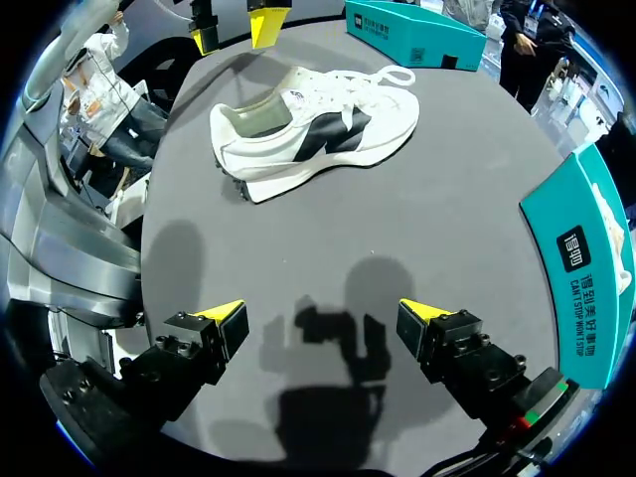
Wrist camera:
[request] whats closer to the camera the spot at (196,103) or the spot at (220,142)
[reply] The spot at (220,142)
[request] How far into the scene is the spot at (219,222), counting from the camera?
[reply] 262 mm
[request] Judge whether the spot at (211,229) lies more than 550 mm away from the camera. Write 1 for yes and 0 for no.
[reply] 0
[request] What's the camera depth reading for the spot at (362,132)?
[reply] 236 mm
